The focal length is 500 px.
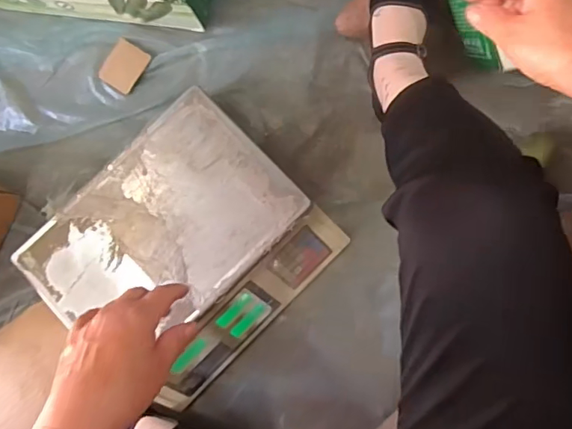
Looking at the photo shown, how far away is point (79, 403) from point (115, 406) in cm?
2.2

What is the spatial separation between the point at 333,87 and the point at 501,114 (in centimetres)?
26.4

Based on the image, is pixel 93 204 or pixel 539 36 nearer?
pixel 539 36

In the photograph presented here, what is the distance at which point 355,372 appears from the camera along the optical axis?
2.386 ft

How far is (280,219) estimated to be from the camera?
0.645m

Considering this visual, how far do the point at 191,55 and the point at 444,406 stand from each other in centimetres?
60.5

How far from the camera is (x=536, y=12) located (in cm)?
29.7

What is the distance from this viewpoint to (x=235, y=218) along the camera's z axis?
25.84 inches

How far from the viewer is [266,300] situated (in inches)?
28.40

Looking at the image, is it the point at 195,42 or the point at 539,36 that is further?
the point at 195,42

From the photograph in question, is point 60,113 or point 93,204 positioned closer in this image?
point 93,204

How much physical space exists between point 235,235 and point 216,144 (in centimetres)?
12.1

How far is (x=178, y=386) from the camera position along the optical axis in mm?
727

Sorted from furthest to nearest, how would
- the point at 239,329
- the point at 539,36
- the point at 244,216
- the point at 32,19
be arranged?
the point at 32,19 > the point at 239,329 > the point at 244,216 > the point at 539,36

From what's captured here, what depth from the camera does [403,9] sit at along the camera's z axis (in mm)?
632

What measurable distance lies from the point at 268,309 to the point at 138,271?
18.9 cm

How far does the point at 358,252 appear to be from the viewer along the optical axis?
0.725m

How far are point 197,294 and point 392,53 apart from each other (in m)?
0.403

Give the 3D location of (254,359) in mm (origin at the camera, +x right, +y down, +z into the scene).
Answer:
(-43, 203, 753)

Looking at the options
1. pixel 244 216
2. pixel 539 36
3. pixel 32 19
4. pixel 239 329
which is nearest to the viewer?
pixel 539 36

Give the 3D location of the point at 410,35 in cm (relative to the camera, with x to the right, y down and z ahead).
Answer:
(16.6, -23.9, 63.4)

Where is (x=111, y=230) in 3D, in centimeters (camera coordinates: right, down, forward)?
(-22.7, 1.7, 67.4)

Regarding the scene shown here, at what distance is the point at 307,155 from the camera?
2.475ft
